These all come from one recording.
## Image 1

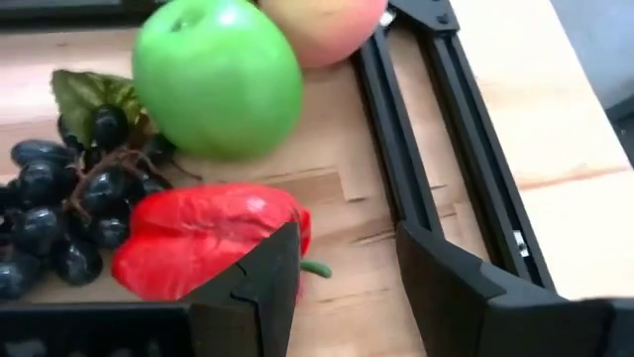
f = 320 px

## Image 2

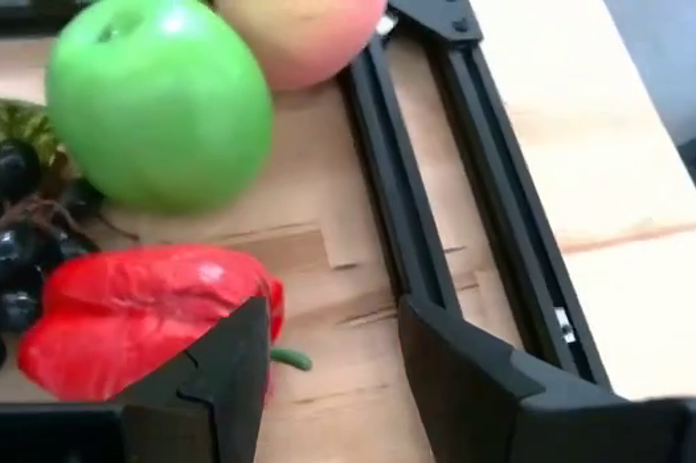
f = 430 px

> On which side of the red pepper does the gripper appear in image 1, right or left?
right
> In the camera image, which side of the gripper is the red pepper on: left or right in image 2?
left
